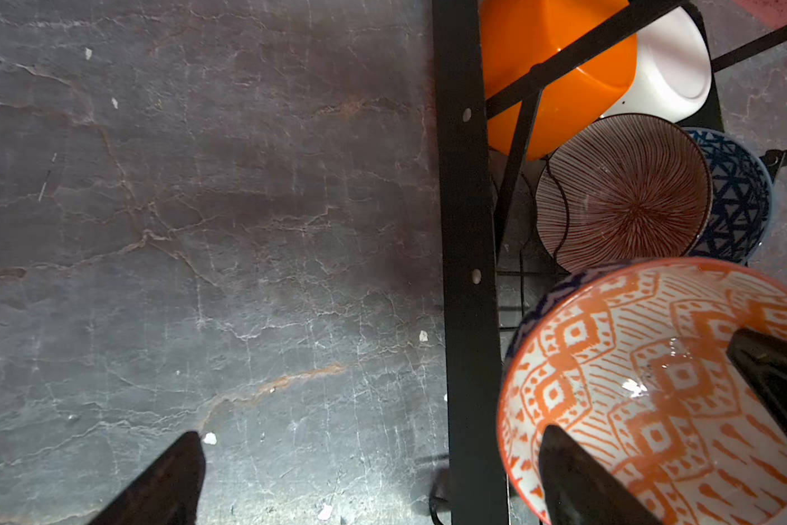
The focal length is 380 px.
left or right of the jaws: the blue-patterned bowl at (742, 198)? Right.
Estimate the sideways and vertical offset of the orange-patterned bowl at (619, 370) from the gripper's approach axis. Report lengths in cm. Right 12.0 cm, down 4.9 cm.
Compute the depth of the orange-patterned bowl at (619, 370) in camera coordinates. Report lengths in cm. 18.2 cm.
